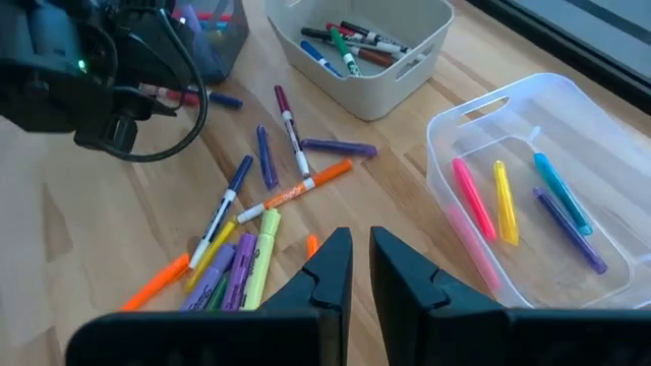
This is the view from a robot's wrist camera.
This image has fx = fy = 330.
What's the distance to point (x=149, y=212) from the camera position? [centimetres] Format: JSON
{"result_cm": 37.4}

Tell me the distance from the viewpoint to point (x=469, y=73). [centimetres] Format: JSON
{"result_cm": 40.2}

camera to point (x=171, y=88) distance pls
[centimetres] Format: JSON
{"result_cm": 31.4}

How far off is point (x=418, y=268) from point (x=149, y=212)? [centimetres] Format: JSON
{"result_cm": 37.6}

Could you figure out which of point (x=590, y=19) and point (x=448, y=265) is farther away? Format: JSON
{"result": "point (x=590, y=19)"}

